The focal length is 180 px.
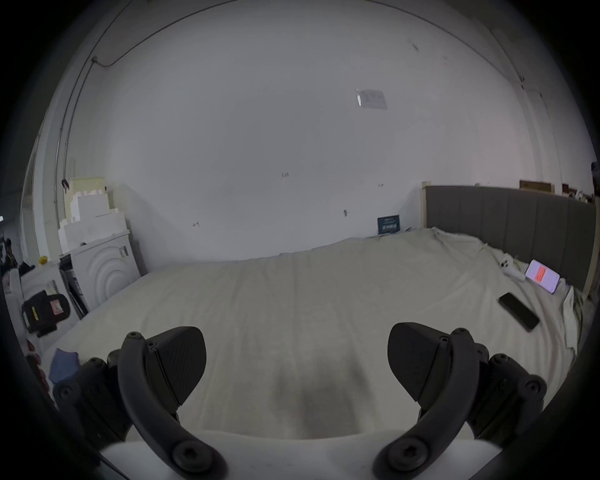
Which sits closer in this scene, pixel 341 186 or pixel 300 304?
pixel 300 304

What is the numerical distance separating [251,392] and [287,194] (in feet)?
3.202

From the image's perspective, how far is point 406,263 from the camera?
618 mm

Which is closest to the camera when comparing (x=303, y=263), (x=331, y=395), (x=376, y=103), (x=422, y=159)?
(x=331, y=395)

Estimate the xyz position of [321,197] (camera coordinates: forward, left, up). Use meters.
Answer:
(1.060, -0.130, 0.264)

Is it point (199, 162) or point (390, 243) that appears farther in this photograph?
point (199, 162)

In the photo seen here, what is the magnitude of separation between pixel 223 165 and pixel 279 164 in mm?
353

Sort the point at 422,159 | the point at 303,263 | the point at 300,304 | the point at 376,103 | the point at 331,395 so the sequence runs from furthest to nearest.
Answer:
the point at 422,159 > the point at 376,103 > the point at 303,263 > the point at 300,304 > the point at 331,395

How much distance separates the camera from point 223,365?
300 millimetres

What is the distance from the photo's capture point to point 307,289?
0.587m

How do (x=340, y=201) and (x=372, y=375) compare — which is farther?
(x=340, y=201)

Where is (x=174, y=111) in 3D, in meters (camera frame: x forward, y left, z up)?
(0.835, 0.905, 0.927)

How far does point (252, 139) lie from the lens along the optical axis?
950 mm

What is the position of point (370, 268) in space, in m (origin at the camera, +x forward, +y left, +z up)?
(0.650, -0.270, -0.110)

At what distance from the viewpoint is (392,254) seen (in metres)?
0.728

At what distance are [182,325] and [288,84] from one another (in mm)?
1381

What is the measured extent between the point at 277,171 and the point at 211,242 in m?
0.627

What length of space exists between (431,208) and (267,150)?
3.625 ft

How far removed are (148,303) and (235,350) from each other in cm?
54.2

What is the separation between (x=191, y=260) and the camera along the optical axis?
110.1 centimetres

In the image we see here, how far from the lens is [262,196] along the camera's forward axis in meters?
1.037

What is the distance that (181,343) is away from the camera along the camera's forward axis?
0.061 m

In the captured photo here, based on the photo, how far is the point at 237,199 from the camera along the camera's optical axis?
1032 millimetres
